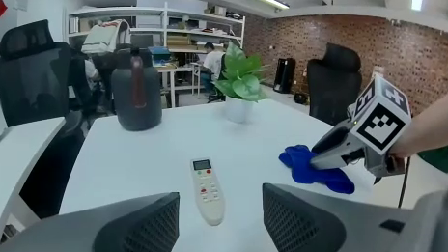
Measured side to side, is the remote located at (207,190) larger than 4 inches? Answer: No
